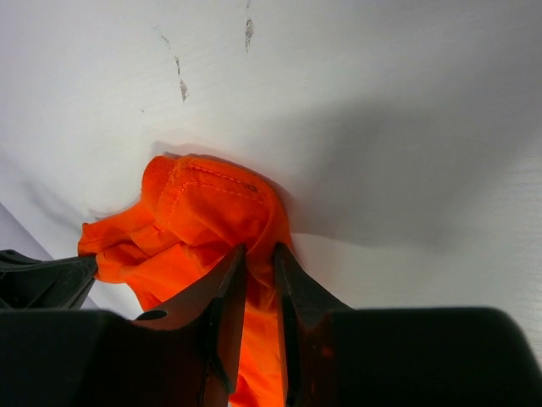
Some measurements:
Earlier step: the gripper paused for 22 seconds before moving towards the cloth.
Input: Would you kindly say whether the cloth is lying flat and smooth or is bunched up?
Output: The cloth is bunched up and creased.
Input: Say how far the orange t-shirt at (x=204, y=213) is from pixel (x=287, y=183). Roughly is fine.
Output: 2 inches
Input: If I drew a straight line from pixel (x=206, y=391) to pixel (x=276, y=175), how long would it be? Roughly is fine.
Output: 4 inches
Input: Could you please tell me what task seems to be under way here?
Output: A gripper seems to be handling a piece of fabric on a pale surface, perhaps to fold or move it.
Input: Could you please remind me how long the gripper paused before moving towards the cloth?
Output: The gripper paused for 22 seconds.
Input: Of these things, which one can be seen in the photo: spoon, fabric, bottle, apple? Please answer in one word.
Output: Fabric
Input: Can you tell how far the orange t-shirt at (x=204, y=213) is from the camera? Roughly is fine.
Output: 6 inches
